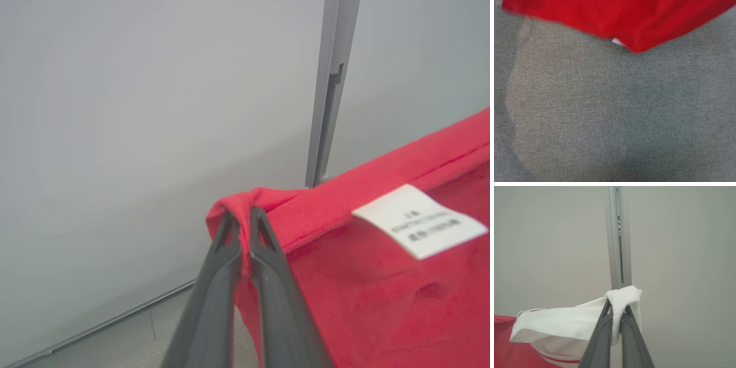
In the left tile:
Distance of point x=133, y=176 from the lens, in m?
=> Around 0.382 meters.
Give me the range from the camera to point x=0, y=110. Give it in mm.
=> Approximately 264 millimeters.
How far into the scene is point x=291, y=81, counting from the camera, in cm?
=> About 39.1 centimeters.
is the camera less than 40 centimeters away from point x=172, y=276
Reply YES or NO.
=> NO.
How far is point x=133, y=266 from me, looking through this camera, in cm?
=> Roughly 50.1 centimeters from the viewpoint.
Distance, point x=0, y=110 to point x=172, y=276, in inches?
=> Estimated: 17.1 inches.
